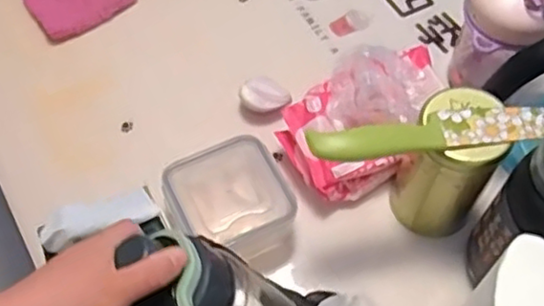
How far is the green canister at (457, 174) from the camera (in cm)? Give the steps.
Edges: (487, 93), (404, 228)
True size ≈ 15.2 cm
Size in pixels = √((487 − 404)² + (228 − 93)²) = 158 px
Focal length ≈ 660 px
Distance from the camera = focal length × true size ÷ size in pixels = 660 × 15.2 ÷ 158 = 63.5 cm
